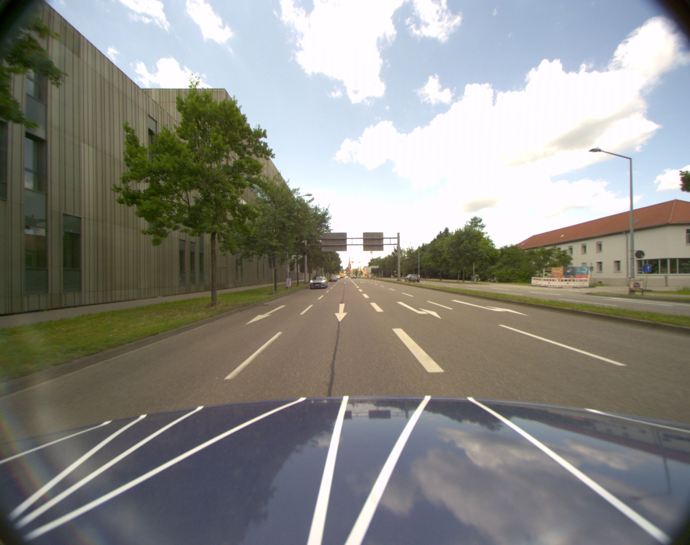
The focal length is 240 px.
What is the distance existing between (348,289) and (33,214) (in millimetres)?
20920

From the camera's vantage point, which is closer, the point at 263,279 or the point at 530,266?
the point at 263,279

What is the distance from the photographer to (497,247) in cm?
5168

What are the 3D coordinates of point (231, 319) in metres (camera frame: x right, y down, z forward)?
(-4.62, 1.78, 9.76)

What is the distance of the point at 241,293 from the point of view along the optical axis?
20950 millimetres

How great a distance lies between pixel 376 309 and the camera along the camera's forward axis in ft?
35.7

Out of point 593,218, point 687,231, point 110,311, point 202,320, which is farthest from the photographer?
point 593,218

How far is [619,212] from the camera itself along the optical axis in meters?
44.8

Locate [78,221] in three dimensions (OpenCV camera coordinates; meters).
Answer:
(-13.03, -2.60, 11.79)

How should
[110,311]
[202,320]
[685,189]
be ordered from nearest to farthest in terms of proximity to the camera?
[202,320]
[110,311]
[685,189]

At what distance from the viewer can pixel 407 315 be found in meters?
9.17

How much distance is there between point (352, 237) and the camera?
3823 centimetres

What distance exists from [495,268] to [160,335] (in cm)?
5193

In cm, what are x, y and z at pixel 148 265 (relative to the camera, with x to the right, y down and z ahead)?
(-1301, -60, 1595)

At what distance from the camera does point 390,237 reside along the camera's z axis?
125 ft

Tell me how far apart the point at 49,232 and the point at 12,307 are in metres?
3.40

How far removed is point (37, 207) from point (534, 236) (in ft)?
281

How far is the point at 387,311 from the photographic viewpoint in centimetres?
1031

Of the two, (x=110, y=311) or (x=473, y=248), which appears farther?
(x=473, y=248)

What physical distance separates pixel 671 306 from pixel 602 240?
134 ft

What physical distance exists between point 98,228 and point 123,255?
193 cm

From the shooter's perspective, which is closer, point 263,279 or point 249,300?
point 249,300

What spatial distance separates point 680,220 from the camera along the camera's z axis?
1251 inches
